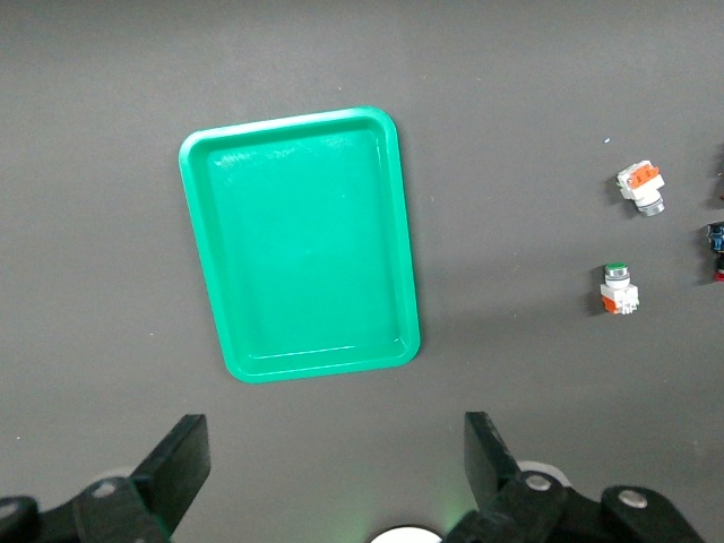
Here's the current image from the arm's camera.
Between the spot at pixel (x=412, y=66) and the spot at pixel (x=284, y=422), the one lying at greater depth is the spot at pixel (x=284, y=422).
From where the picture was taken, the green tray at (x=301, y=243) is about 57.4cm away.
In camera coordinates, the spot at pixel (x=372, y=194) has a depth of 55.7cm.
